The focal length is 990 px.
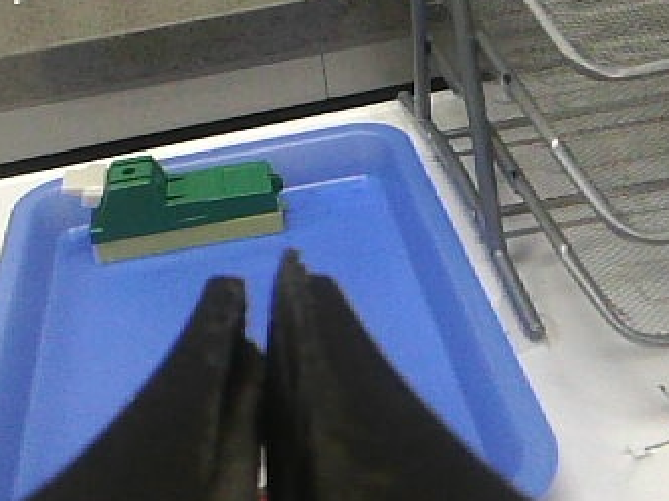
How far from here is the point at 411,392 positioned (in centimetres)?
9.4

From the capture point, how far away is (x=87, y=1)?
0.75 m

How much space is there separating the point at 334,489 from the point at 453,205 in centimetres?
54.4

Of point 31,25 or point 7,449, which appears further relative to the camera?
point 31,25

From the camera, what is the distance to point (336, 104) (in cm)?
74.8

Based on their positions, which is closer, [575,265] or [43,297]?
[575,265]

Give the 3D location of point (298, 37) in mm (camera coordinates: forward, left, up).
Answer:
(707, 26, 154)

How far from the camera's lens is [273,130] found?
0.72 m

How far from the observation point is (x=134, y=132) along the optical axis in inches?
28.74

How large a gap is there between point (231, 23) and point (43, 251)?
8.25 inches

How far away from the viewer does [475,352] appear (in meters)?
0.48

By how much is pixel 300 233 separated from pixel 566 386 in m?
0.19

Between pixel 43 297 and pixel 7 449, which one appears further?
pixel 43 297

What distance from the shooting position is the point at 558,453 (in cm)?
45.5

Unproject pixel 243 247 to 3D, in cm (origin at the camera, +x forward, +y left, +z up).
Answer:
(60.6, 5.5, 0.2)

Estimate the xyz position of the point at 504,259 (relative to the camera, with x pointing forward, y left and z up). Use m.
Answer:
(0.545, -0.091, -0.004)

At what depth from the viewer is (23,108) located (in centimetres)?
70.0

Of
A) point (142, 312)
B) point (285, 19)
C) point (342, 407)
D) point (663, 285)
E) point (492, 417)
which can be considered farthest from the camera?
point (285, 19)

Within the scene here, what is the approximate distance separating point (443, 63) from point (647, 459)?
0.27 m

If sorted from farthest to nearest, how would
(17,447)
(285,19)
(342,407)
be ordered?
(285,19), (17,447), (342,407)

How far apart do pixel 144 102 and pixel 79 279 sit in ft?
0.56

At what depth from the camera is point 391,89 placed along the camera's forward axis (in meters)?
0.75
